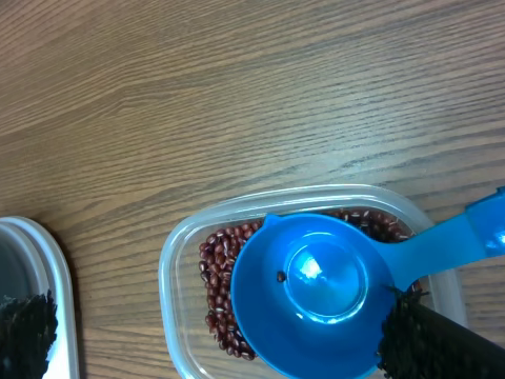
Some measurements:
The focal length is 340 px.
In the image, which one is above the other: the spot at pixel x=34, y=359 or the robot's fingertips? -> The robot's fingertips appear above the spot at pixel x=34, y=359 in the image.
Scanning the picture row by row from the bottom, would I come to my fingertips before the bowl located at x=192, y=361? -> No.
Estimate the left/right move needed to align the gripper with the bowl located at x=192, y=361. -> To line the gripper up with the bowl located at x=192, y=361, it needs to move 0.020 metres left.
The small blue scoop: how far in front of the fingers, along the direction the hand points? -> The gripper's remaining advance to be level with the small blue scoop is 0.077 metres.
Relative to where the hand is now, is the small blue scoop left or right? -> To line up with the small blue scoop, the gripper must shift right.
